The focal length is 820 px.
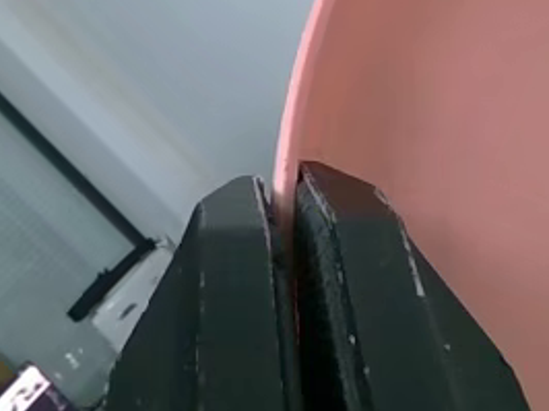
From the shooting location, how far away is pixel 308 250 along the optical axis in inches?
3.22

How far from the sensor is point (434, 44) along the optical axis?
0.128 meters

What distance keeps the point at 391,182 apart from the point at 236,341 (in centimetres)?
5.8

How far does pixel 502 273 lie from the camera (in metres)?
0.129

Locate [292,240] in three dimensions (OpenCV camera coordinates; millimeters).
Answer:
(2, 4, 89)

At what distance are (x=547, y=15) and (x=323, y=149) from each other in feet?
0.188

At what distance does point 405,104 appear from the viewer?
0.123 metres

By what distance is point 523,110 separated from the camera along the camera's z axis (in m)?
0.137

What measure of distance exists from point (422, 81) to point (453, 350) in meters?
0.066

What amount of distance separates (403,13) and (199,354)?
2.90 inches

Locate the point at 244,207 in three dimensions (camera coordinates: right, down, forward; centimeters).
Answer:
(-0.3, 0.0, 8.6)

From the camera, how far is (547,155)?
137mm

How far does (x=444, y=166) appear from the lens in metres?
0.127

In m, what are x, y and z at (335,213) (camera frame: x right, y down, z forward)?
(0.006, 0.001, 0.080)

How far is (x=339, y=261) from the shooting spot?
0.246ft

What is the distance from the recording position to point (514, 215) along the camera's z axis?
13.3 centimetres
